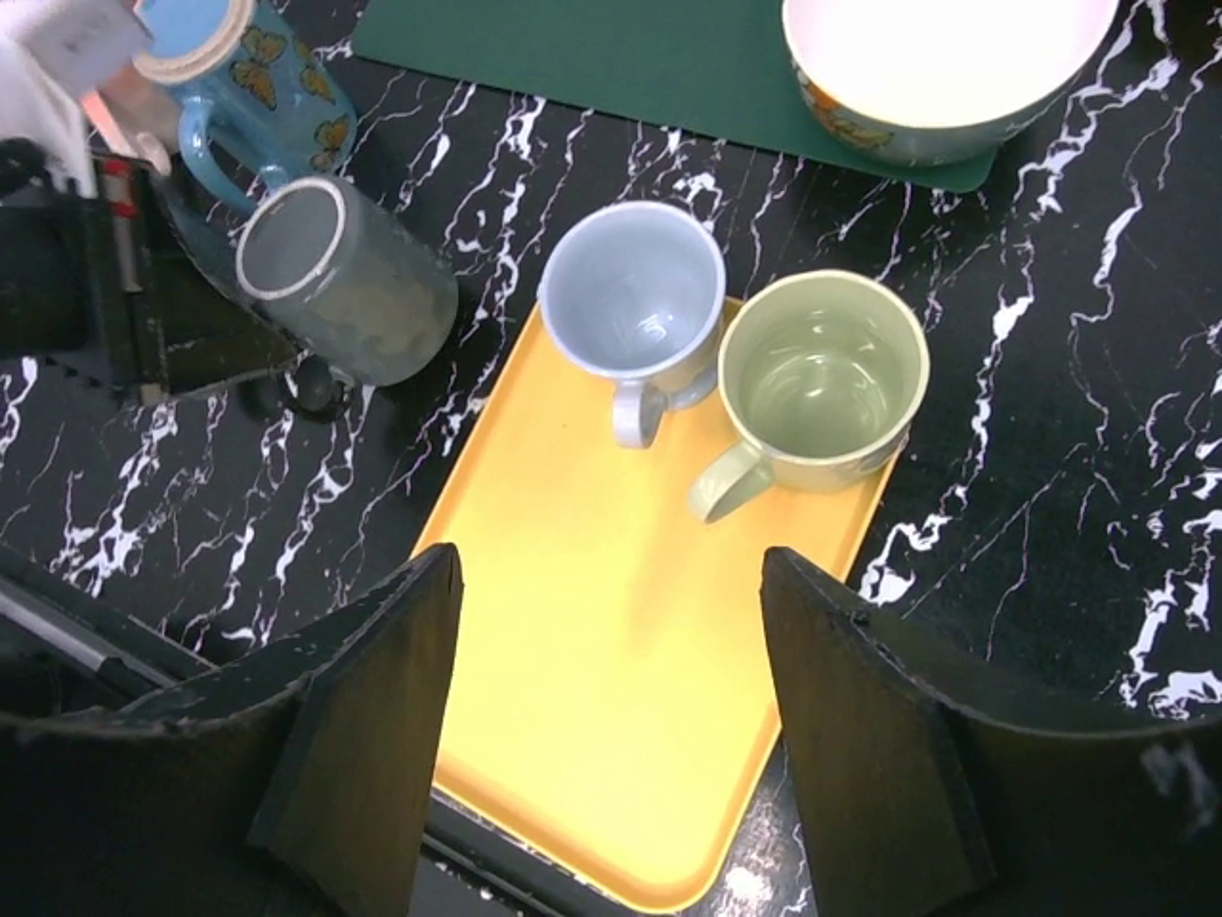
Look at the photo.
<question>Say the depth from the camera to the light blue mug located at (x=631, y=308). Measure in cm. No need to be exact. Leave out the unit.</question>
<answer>39</answer>
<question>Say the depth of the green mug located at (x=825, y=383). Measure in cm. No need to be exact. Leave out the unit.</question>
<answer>40</answer>
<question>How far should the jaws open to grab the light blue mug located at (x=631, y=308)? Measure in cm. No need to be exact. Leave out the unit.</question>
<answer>8</answer>
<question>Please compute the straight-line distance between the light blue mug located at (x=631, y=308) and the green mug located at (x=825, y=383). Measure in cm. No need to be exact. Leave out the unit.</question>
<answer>11</answer>
